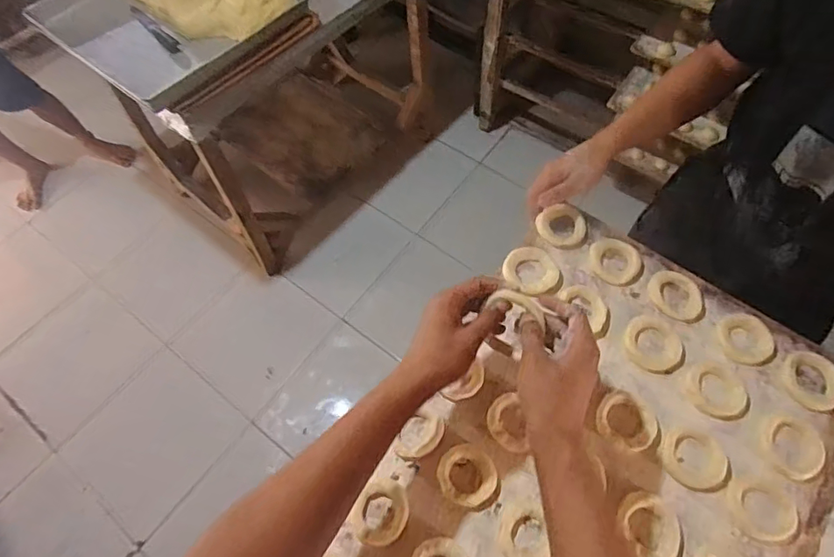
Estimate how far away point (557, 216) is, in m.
0.742
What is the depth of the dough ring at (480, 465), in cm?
58.6
